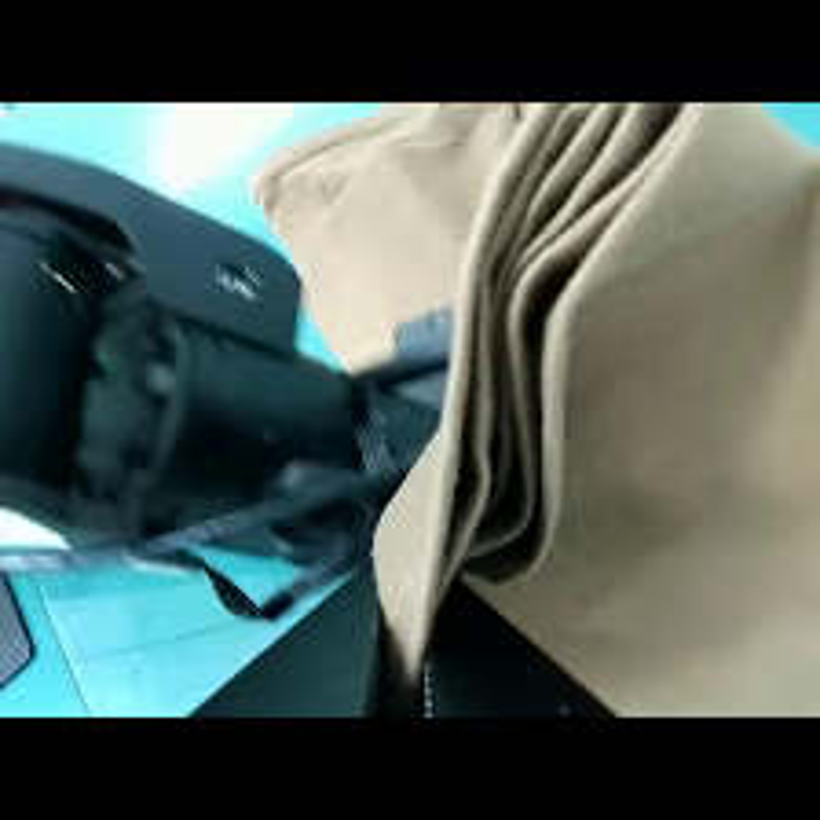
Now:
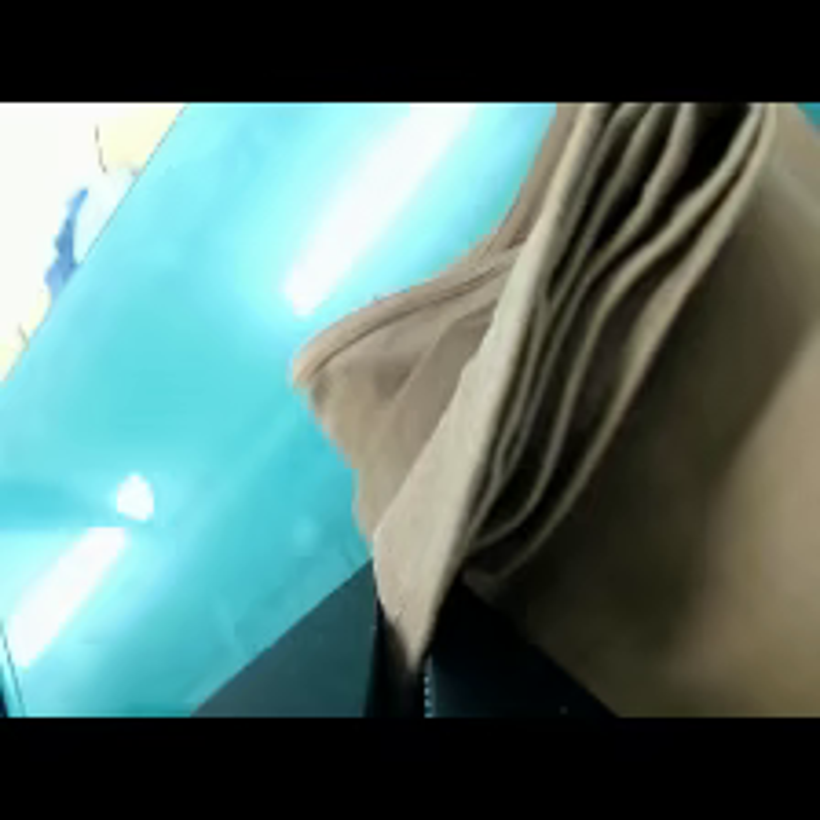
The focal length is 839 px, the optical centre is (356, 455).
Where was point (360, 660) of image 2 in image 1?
on the gripper
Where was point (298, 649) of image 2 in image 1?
on the gripper
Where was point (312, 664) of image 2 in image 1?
on the gripper
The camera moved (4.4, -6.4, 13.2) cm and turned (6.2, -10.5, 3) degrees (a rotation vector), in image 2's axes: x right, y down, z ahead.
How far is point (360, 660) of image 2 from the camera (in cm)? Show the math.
In image 1: it moves with the camera, so can't triangulate
Depth by eye: about 12.5 cm
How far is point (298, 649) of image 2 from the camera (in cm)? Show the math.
In image 1: it moves with the camera, so can't triangulate
Depth by eye: about 12.4 cm
